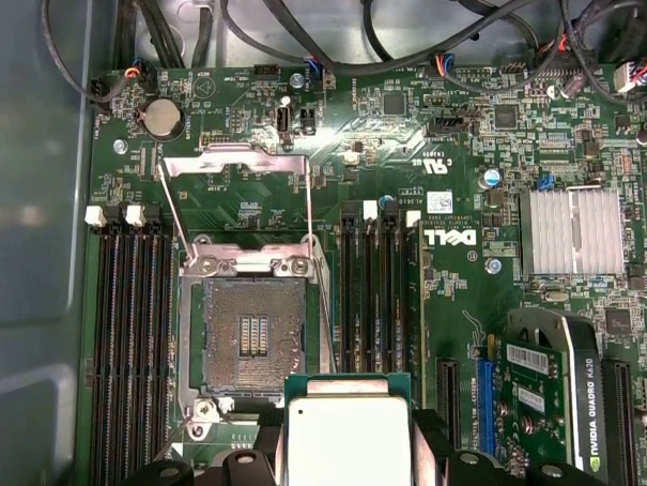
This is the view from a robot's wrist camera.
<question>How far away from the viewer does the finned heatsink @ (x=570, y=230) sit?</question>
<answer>8.2 inches, roughly.</answer>
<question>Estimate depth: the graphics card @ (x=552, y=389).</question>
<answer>The camera is 5.8 inches from the graphics card @ (x=552, y=389).</answer>
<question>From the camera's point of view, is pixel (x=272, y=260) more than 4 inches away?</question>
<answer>Yes.</answer>
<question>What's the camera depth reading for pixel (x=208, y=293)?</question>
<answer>Approximately 8.3 inches.</answer>
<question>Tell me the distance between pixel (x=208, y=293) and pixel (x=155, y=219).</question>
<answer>My estimate is 1.7 inches.</answer>
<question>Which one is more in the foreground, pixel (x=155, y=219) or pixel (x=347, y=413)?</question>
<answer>Going with pixel (x=347, y=413).</answer>
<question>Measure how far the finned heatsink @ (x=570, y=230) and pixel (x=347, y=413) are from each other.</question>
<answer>I get 5.6 inches.</answer>
